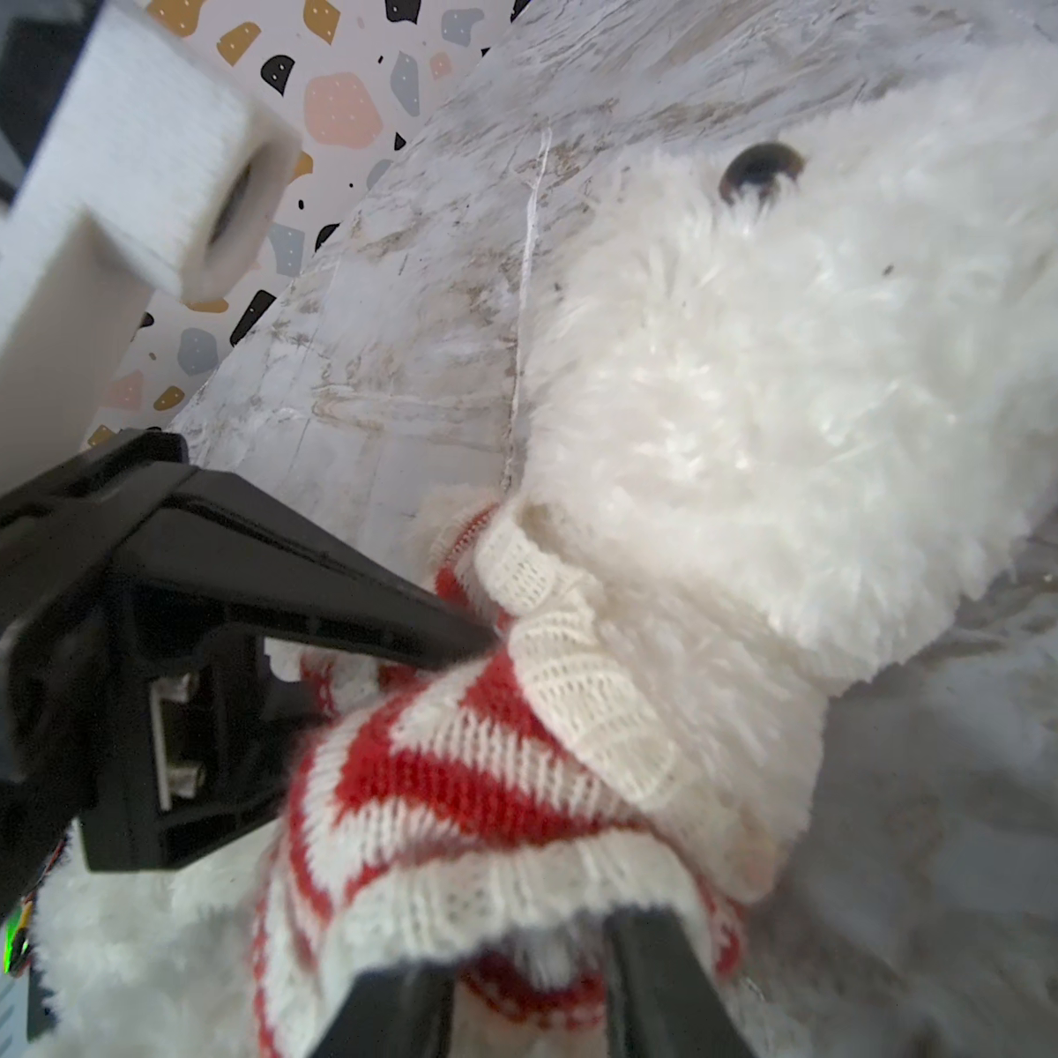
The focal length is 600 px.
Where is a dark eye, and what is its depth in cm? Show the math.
Position in the image: (763, 163)
Opposite edges: (725, 200), (790, 147)
Size in the image = sqrt((790 - 725)**2 + (200 - 147)**2) = 84 px
Actual size ~ 1.6 cm
Distance = focal length * actual size / size in the image = 600 * 1.6 / 84 = 11.4 cm
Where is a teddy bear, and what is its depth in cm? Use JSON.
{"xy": [845, 324], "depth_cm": 9.8}
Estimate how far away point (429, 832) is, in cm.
7.7
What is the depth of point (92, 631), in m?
0.096
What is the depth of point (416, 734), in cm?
8.8
